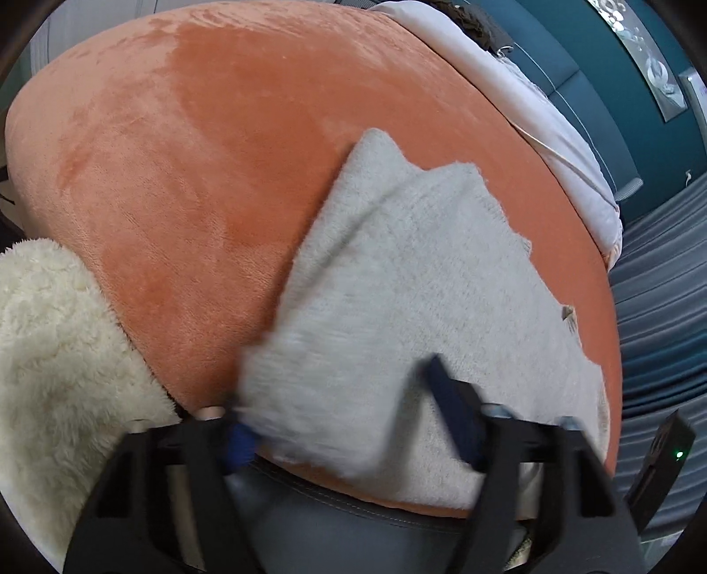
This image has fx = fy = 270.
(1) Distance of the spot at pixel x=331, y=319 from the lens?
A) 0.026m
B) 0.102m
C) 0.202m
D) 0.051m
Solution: B) 0.102m
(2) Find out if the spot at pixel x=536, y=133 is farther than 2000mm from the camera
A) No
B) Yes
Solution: A) No
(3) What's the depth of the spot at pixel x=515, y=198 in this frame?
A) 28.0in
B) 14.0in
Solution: B) 14.0in
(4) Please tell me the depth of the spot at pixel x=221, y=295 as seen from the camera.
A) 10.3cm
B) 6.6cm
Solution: A) 10.3cm
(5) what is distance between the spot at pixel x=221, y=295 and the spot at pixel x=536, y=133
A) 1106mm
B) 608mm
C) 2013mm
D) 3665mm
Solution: A) 1106mm
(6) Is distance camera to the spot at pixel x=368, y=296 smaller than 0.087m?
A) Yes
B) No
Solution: B) No
